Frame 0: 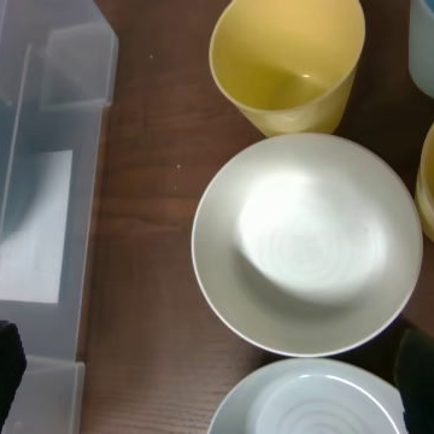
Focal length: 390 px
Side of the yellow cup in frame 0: right.
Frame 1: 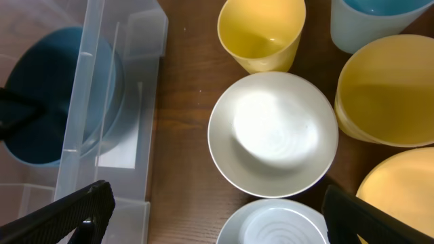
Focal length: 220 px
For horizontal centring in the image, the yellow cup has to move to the left.
